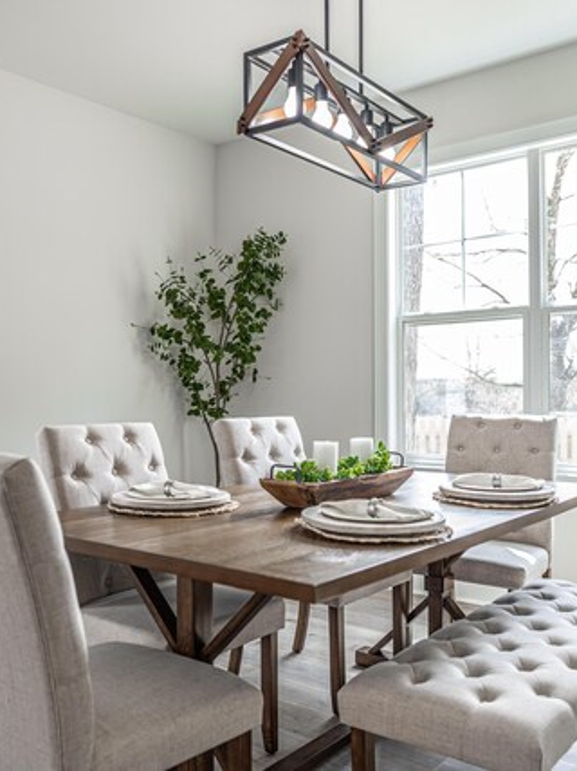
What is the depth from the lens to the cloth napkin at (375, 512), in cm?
169.2
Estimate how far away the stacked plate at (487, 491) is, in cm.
213.1
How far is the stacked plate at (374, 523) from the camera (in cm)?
161.8
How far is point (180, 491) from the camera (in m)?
2.080
